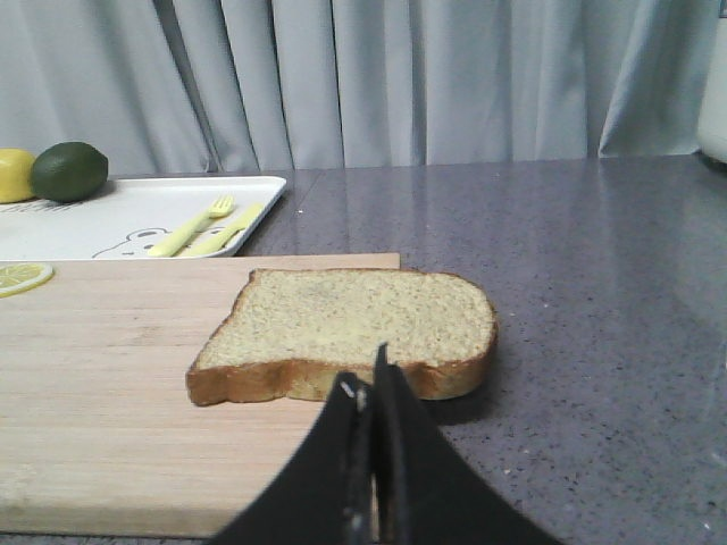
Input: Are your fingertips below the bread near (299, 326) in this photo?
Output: yes
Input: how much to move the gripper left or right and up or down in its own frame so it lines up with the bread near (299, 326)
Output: 35 millimeters left; 59 millimeters down
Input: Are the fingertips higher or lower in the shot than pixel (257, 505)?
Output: higher
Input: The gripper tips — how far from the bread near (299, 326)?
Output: 168 millimeters
